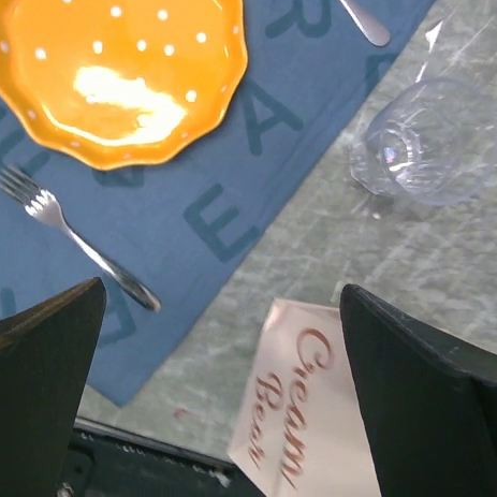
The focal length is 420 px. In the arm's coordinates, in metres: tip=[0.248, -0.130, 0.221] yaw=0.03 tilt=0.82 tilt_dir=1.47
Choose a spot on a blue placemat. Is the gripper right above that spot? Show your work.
Blue placemat: at (219, 175)
Where the gripper would land: (198, 244)
Gap right in the image ~ 0.017 m
Gap up in the image ~ 0.058 m
Image right, in the arm's axes = (cos(yaw), sin(yaw)) = (cos(0.03), sin(0.03)) = (1.000, 0.030)
Image up, in the arm's axes = (-sin(yaw), cos(yaw)) = (-0.030, 1.000)
Move = gap right * image right + gap up * image up = 0.017 * (1.000, 0.030) + 0.058 * (-0.030, 1.000) = (0.015, 0.059) m
New position = tip + move = (0.248, -0.130) + (0.015, 0.059) = (0.263, -0.071) m
Length of the move = sqrt(0.015**2 + 0.059**2) = 0.061 m
Lined up (within 0.02 m)? 0.061 >= 0.02, so no
